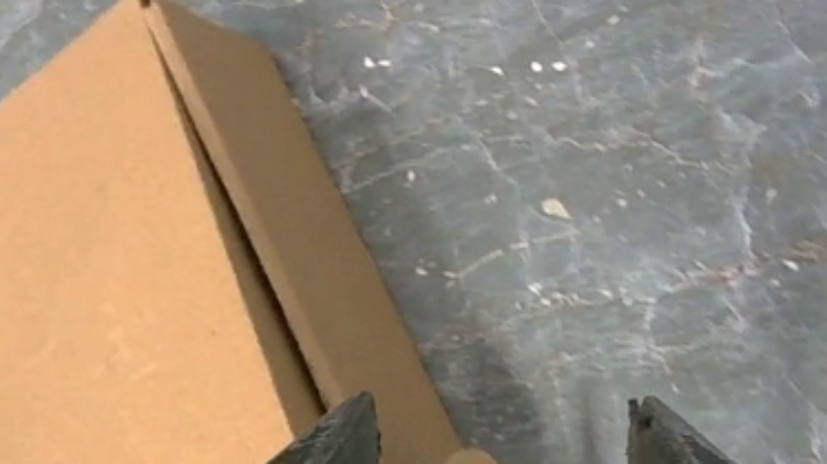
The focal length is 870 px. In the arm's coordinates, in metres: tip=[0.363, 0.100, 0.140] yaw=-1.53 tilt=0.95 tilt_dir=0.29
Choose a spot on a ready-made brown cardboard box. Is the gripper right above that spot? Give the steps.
Ready-made brown cardboard box: at (100, 308)
Spot straight below the gripper: (633, 384)
Error right in the picture ≈ -0.137 m
Error up in the picture ≈ 0.023 m
Picture right, in the arm's axes = (cos(yaw), sin(yaw)) = (cos(-1.53), sin(-1.53)) = (0.041, -0.999)
Picture up, in the arm's axes = (-sin(yaw), cos(yaw)) = (0.999, 0.041)
Move = error right · picture right + error up · picture up = -0.137 · (0.041, -0.999) + 0.023 · (0.999, 0.041) = (0.017, 0.138) m
Target = tip + move = (0.363, 0.100) + (0.017, 0.138) = (0.380, 0.238) m
Length of the move = √(0.017² + 0.138²) = 0.139 m
Lined up (within 0.02 m)? 0.139 ≥ 0.02, so no
